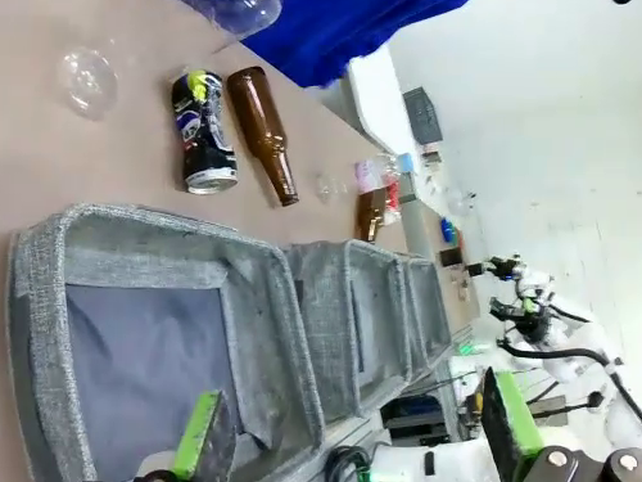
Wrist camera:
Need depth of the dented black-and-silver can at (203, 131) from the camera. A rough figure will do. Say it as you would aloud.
Four hundred seventy-two millimetres.
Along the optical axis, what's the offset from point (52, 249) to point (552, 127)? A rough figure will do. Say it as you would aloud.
Two thousand nine hundred thirty-seven millimetres.
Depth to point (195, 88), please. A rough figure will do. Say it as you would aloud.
Four hundred sixty-eight millimetres.
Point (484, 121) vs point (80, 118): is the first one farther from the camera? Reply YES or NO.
YES.
